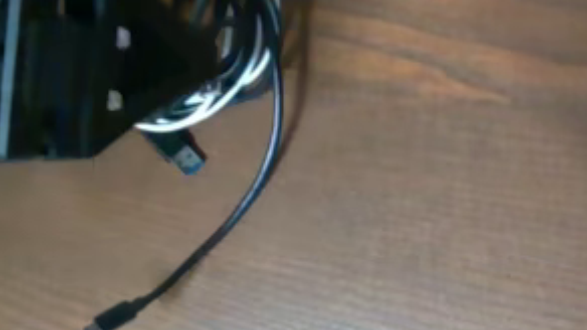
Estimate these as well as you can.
farther object (the point at (551,244) | the point at (175,292)): point at (175,292)
the point at (302,182) depth (centimetres): 32.0
the point at (181,69) depth from viewpoint (centimetres): 26.2
Distance (the point at (23,216), the point at (175,292)) (centimetres): 11.1
